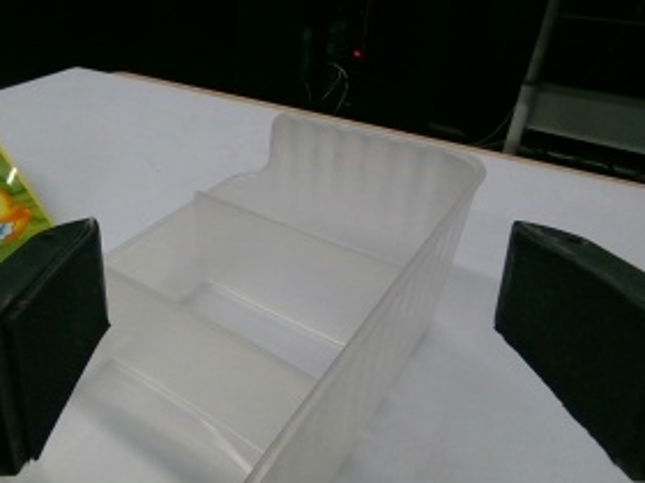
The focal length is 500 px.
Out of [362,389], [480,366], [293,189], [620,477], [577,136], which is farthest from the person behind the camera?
[577,136]

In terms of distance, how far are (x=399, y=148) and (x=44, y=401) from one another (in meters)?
0.223

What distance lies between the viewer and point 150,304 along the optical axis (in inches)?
8.04

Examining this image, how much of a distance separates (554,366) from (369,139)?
0.638ft

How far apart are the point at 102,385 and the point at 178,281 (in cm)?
7.1

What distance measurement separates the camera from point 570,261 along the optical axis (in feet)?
0.284

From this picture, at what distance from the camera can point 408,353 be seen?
24.9 centimetres

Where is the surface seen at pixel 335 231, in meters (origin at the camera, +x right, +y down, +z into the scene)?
(0.006, -0.006, 0.298)

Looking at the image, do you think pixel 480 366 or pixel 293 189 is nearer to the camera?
pixel 480 366

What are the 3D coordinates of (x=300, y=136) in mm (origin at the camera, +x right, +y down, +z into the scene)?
(-13, -60, 287)

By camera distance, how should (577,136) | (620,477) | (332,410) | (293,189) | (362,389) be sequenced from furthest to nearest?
(577,136) → (293,189) → (620,477) → (362,389) → (332,410)

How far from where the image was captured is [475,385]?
25.1 cm

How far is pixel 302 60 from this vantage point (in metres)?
1.688

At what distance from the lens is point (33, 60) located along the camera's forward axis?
110.9cm

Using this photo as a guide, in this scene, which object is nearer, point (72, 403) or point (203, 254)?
point (72, 403)

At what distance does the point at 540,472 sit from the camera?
21.7cm

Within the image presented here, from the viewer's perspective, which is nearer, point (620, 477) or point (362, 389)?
point (362, 389)

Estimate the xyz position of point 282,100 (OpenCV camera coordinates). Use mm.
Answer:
(-139, -481, 1682)

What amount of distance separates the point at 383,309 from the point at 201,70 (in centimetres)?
160.6

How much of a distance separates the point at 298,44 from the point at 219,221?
58.31 inches

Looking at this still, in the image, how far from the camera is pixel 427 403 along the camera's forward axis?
0.785 feet

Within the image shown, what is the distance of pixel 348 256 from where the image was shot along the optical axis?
233 mm

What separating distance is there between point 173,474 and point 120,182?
0.872 ft
